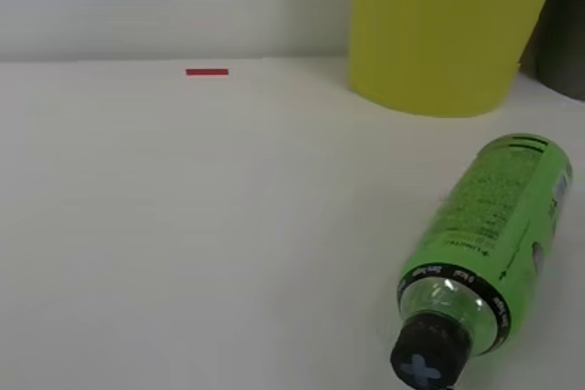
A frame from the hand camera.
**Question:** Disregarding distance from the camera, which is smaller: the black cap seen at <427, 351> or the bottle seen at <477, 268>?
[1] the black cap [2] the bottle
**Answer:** [1]

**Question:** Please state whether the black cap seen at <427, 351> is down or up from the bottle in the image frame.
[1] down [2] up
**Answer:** [1]

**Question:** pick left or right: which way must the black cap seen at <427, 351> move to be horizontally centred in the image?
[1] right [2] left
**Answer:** [2]

